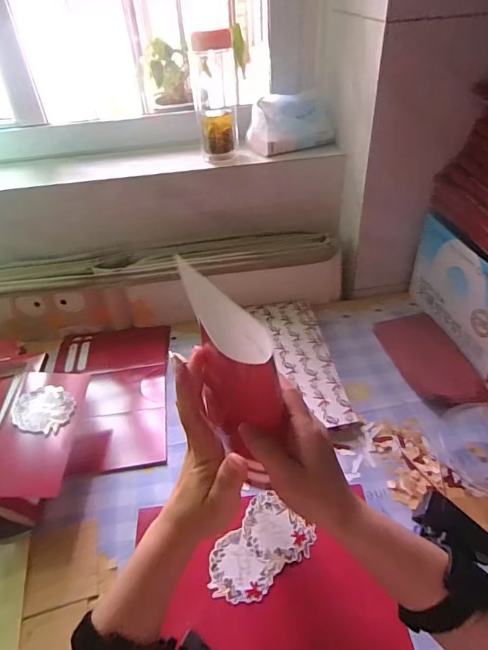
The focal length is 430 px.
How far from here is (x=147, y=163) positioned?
784 millimetres

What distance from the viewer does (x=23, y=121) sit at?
32.25 inches

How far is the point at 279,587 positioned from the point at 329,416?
212 mm

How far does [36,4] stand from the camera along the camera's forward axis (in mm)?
886

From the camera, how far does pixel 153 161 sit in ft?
2.590

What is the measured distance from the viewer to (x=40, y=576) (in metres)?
0.448

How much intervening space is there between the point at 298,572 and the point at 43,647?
0.249 metres

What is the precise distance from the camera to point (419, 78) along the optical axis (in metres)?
0.569

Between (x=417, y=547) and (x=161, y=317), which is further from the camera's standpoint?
(x=161, y=317)

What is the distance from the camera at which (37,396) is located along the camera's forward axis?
0.534 metres

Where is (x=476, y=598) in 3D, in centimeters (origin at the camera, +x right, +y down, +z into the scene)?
(17.6, 20.7, 32.6)

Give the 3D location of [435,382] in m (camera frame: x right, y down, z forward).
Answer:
(0.278, 0.083, 0.629)

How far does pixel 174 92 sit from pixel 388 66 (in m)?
0.499

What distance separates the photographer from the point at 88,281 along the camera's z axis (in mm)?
712

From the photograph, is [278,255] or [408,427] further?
[278,255]

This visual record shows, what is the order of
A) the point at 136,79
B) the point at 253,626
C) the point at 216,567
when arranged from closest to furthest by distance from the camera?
the point at 253,626 → the point at 216,567 → the point at 136,79

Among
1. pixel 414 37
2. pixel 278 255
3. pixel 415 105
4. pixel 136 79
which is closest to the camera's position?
pixel 414 37

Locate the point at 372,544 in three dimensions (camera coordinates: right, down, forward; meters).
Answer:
(0.097, 0.166, 0.325)

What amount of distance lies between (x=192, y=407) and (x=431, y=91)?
53.9cm

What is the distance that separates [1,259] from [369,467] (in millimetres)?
691

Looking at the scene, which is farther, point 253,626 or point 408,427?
point 408,427

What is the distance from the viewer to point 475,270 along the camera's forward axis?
0.590 metres

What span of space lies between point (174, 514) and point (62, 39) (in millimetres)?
1028
